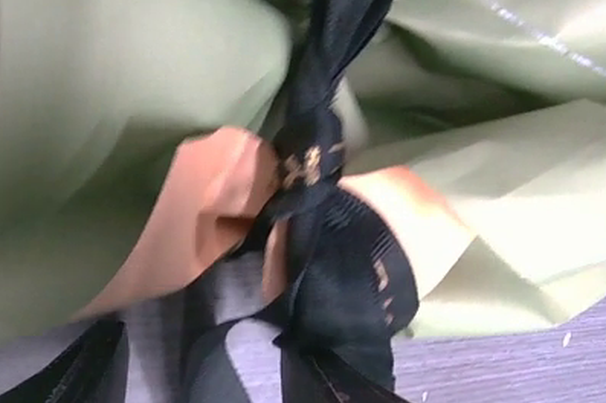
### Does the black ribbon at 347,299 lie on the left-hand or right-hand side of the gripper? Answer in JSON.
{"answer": "right"}

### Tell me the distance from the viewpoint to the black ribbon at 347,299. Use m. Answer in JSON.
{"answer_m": 0.12}

